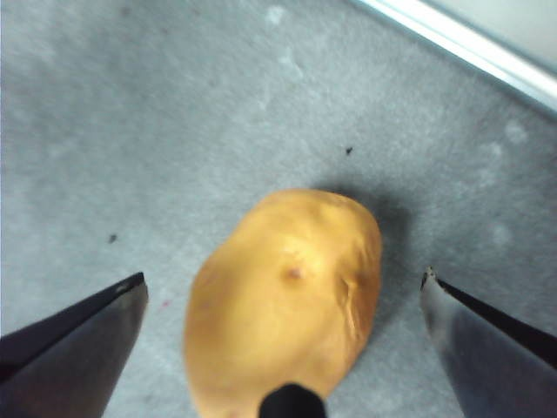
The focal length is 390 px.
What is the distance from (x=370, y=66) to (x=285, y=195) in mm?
86

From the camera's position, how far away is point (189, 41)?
0.20 meters

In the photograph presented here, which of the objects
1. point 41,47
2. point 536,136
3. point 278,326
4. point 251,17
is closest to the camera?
point 278,326

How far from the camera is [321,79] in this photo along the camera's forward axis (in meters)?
0.19

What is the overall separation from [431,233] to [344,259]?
63mm

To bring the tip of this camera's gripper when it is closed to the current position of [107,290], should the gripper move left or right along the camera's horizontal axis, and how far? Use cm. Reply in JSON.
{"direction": "left", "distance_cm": 5.1}

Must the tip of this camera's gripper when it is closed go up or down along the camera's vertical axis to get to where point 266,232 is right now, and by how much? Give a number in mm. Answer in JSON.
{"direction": "up", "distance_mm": 18}

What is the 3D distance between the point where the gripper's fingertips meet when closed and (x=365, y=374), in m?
0.06

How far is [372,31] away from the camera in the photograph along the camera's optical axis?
0.611 ft

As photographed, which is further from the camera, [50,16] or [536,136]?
[50,16]

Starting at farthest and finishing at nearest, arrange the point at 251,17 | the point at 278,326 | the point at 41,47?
the point at 41,47
the point at 251,17
the point at 278,326

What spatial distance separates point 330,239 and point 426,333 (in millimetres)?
70

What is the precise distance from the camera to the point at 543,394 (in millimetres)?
80

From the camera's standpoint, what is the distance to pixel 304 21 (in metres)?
0.19

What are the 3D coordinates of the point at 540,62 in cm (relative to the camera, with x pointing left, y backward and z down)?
(-8.8, -13.5, -5.0)

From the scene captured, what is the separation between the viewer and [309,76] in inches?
7.43

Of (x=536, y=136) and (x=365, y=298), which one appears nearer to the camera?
(x=365, y=298)

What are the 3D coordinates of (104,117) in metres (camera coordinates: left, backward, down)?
(0.095, -0.207, -0.048)

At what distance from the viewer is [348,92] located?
0.18 metres

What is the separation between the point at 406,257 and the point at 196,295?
0.09 meters

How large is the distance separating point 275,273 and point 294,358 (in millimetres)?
25

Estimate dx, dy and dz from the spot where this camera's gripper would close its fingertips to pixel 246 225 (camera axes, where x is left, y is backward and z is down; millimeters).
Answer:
(13, -1, -20)

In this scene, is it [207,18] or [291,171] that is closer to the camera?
[291,171]

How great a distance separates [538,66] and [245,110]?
0.12 metres

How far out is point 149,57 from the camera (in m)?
0.21

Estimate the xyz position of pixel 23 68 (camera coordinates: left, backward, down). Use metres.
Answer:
(0.149, -0.224, -0.079)

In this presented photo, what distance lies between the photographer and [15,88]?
0.22m
